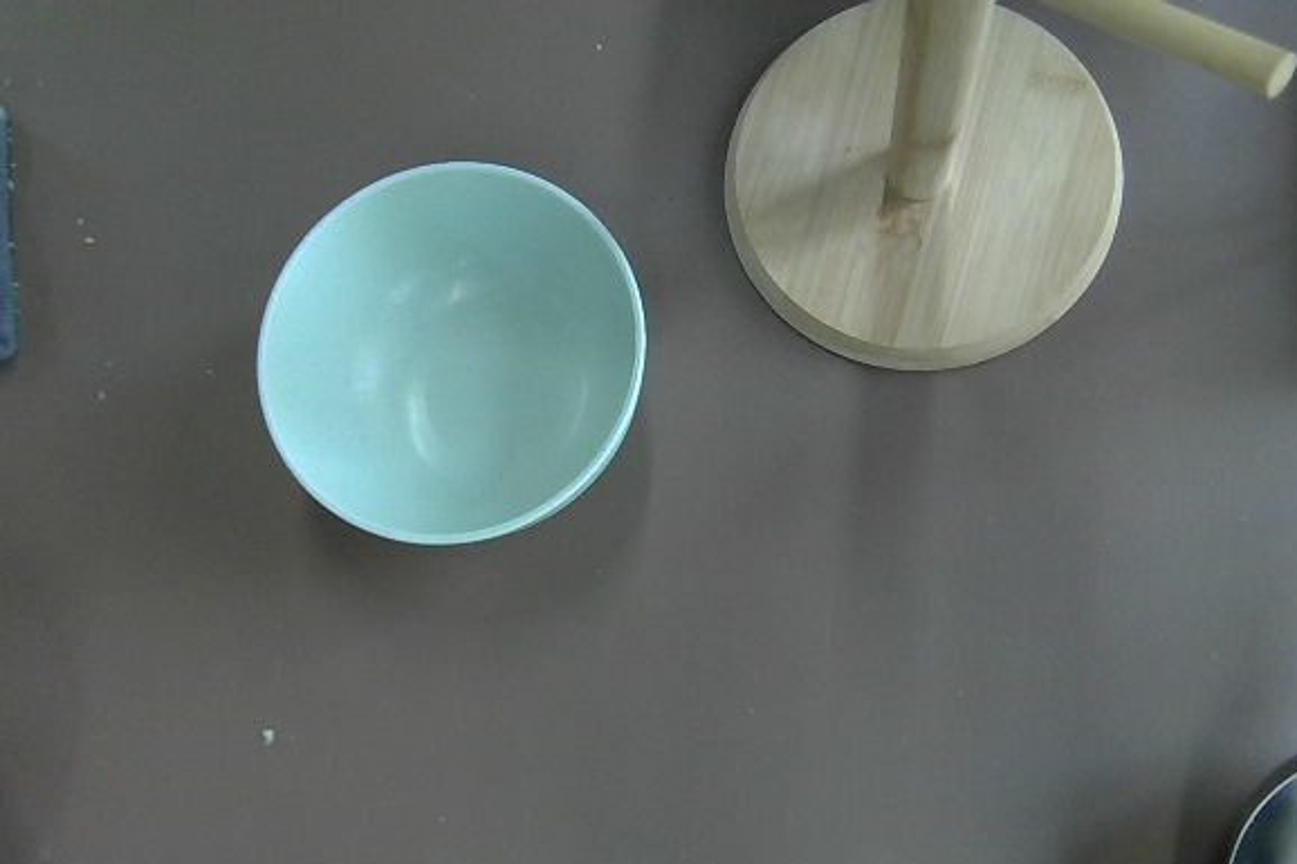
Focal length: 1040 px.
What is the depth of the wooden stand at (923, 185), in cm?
39.0
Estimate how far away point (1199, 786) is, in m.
0.361
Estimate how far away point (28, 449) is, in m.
0.421
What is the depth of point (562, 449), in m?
0.387
